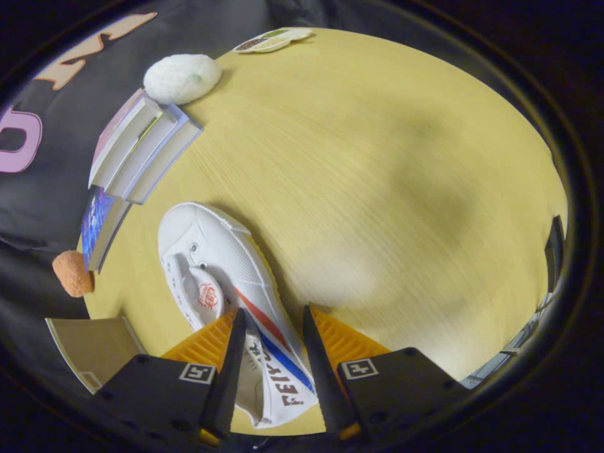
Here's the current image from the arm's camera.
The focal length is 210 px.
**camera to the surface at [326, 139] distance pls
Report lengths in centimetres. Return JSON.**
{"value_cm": 17.1}

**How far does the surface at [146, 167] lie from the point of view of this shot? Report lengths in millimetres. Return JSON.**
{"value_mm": 224}

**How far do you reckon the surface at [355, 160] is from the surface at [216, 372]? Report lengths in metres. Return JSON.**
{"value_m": 0.183}

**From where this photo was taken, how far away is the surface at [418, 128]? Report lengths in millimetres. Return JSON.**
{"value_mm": 145}

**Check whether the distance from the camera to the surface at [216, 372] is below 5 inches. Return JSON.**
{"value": true}

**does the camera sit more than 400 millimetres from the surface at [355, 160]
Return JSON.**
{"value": false}

